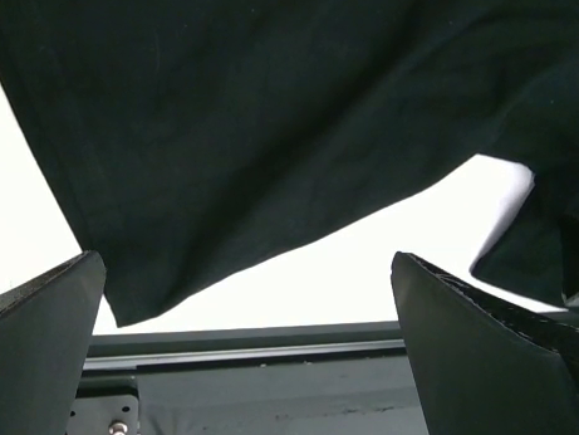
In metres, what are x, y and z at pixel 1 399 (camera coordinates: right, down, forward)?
(-0.053, 0.033, 0.087)

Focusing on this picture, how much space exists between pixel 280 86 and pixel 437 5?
0.108 meters

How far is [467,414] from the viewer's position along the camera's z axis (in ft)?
0.337

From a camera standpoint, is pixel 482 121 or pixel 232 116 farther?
pixel 482 121

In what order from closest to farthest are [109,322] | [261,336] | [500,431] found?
1. [500,431]
2. [109,322]
3. [261,336]

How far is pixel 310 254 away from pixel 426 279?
0.796 ft

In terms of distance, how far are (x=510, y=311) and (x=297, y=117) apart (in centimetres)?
22.6

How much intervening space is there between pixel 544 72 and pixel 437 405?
306mm

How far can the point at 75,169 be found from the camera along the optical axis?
0.281 metres

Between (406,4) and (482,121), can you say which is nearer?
(406,4)

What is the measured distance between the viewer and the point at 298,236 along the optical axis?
1.152 feet

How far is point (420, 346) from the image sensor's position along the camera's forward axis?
0.131m

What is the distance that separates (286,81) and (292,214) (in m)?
0.091

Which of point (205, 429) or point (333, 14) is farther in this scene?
point (205, 429)

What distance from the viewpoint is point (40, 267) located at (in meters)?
0.306

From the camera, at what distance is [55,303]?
0.362ft

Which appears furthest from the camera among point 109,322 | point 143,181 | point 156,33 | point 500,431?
point 109,322

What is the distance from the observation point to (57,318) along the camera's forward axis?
0.365 feet

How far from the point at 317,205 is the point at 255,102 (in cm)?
8.6

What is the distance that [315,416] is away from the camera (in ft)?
1.464

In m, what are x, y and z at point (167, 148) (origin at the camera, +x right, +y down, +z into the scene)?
(-0.074, -0.041, 0.293)

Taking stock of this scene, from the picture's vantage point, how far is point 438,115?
33.9 centimetres

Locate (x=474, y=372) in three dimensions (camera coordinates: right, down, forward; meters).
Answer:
(0.036, 0.030, 0.100)
